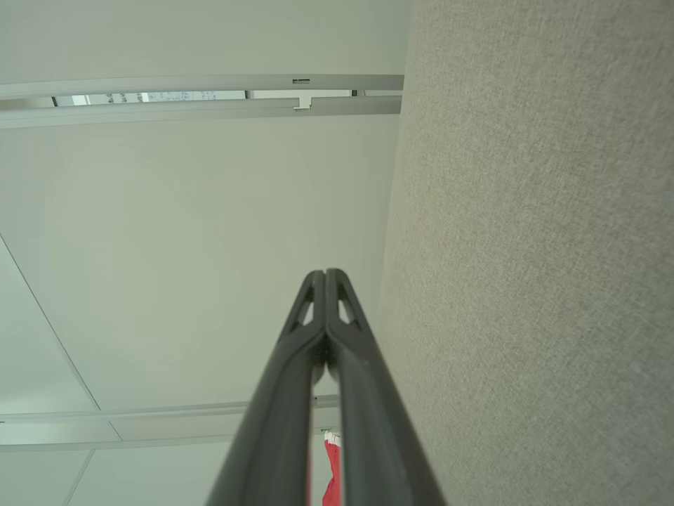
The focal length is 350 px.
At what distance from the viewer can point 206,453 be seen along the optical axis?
116.2 cm

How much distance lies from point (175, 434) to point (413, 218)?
1325 mm

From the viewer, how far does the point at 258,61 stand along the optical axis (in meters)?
0.679

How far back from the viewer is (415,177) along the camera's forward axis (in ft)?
1.201

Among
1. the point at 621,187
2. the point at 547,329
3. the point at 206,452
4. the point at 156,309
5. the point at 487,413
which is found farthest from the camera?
the point at 206,452

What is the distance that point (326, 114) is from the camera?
0.746 m

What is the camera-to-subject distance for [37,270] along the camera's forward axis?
2.838 ft

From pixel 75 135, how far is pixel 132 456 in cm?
106.6

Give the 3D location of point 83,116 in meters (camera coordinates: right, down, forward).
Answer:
(-0.531, -0.288, 0.685)

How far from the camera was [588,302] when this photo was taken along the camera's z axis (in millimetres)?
169

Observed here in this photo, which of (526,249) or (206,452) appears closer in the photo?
(526,249)

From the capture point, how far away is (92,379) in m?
1.083

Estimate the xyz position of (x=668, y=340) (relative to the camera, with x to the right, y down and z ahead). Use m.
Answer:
(0.128, 0.034, 0.137)

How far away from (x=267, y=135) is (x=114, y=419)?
1151mm

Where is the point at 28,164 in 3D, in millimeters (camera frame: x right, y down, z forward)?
(-699, -200, 726)

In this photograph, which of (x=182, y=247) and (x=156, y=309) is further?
(x=156, y=309)

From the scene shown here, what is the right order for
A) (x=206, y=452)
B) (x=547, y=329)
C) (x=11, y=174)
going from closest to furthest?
(x=547, y=329)
(x=11, y=174)
(x=206, y=452)

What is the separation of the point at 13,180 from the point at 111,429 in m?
0.945

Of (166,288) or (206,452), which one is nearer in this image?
(166,288)

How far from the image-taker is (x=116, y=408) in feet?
3.839

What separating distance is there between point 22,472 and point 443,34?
65.91 inches

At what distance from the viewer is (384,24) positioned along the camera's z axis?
66.8cm

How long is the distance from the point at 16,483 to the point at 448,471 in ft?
4.900
